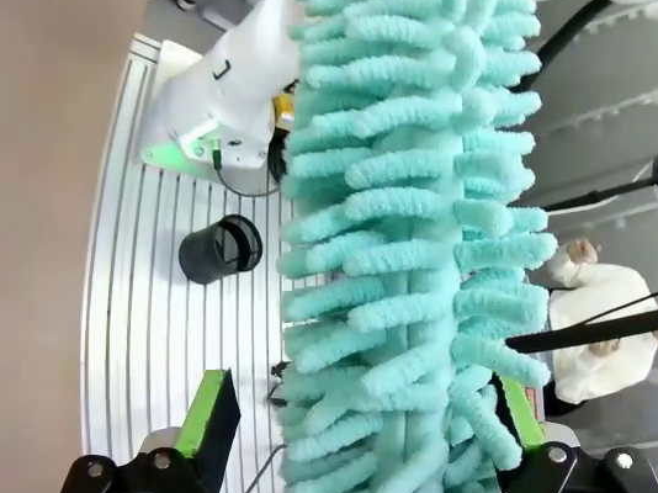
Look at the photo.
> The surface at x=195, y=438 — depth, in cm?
10.1 cm.
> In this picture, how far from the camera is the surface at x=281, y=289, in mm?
765 mm.
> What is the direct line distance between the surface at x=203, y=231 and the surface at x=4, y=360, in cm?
34.7 cm.
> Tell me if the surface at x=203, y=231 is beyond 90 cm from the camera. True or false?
False.
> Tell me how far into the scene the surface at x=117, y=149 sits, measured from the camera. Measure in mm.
591 mm.
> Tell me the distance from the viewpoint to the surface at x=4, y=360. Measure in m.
0.313 m.
